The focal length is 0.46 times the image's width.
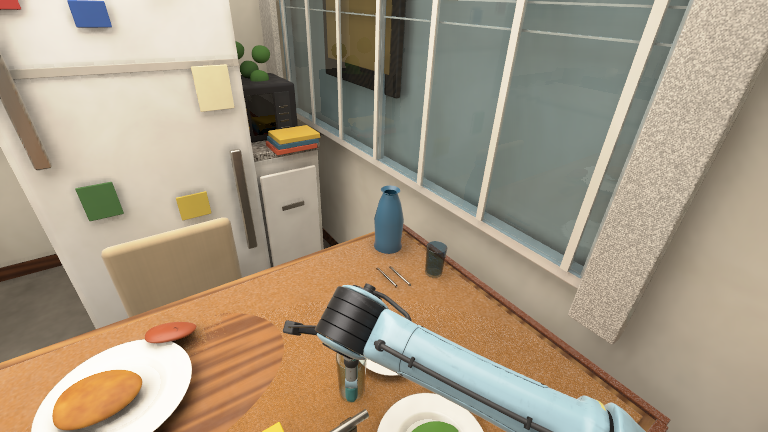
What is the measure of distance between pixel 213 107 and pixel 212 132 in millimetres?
115

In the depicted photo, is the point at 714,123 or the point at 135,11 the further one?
the point at 135,11

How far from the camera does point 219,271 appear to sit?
1477 mm

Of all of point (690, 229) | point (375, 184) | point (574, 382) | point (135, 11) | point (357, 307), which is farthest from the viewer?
point (375, 184)

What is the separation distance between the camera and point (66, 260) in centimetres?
151.3

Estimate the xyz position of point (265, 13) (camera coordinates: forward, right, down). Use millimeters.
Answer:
(2264, -734, -1254)

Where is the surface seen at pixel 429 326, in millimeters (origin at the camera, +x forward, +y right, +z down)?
(1072, 133, 324)

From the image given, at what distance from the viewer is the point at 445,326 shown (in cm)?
107.4

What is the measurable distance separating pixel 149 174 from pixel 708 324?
6.402ft

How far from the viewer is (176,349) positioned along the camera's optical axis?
928 mm

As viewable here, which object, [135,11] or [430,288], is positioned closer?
[430,288]

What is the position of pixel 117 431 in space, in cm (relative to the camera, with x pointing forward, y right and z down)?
(75.4, -55.0, 44.5)

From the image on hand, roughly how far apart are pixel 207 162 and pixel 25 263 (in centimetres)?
172.4

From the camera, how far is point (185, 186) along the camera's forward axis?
1656 mm

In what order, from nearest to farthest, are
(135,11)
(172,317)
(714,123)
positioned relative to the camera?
(714,123) < (172,317) < (135,11)

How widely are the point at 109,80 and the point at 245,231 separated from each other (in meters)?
0.843

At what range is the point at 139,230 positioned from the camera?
1.625 m

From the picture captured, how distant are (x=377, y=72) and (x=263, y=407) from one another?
1.300 meters

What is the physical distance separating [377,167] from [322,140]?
0.738 m

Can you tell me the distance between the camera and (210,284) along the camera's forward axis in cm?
147.9

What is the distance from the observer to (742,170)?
76.1 cm

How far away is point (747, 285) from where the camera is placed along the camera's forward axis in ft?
2.643

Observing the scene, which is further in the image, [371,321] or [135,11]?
[135,11]
